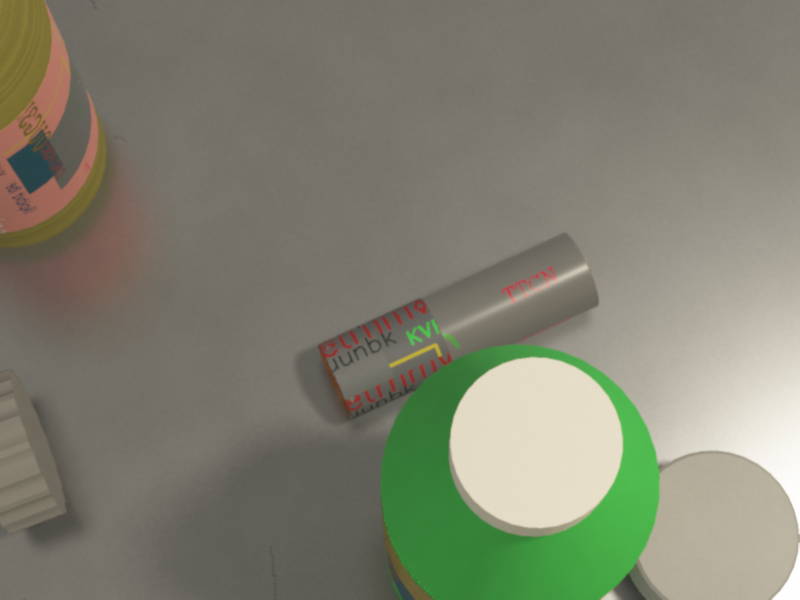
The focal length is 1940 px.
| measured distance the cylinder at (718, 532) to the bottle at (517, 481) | 6 inches |
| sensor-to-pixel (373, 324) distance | 19 inches |
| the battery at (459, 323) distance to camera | 19 inches |
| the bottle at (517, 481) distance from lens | 13 inches |
